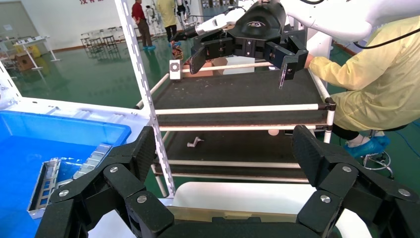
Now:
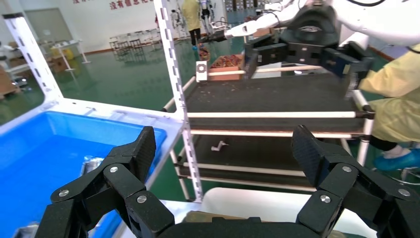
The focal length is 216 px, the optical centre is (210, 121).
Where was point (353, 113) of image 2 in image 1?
[317, 105]
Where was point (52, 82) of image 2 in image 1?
[9, 80]
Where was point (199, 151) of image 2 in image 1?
[175, 148]
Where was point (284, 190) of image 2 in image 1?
[258, 182]
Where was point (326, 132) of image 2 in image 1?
[294, 124]
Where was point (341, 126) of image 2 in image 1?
[307, 117]
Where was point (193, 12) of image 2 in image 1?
[168, 8]
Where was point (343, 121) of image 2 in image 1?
[308, 113]
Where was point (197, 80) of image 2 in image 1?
[171, 78]
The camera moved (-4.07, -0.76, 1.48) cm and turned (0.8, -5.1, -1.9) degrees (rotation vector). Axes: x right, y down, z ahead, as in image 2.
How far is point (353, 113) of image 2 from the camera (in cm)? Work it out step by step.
Match in image 1: (317, 105)
Lens distortion: small
Corrected for the turn = (317, 105) rotated by (-0.8, 5.1, 1.9) degrees = (342, 111)
Parallax in x = 342 - 353 = -11 px
Pixels from centre = 342 - 210 = 132 px
Depth = (focal length · move right - pixels from centre · move ahead) / parallax = (216 · (-4.07) - 132 · 1.48) / (-11) = (-879.12 - 195.36) / (-11) = -1074.48 / (-11) = 97.7 cm
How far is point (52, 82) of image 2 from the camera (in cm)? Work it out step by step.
Match in image 1: (9, 80)
Lens distortion: small
Corrected for the turn = (9, 80) rotated by (-0.8, 5.1, 1.9) degrees = (44, 80)
Parallax in x = 44 - 52 = -8 px, too small to triangulate
Depth ≈ 72.5 cm
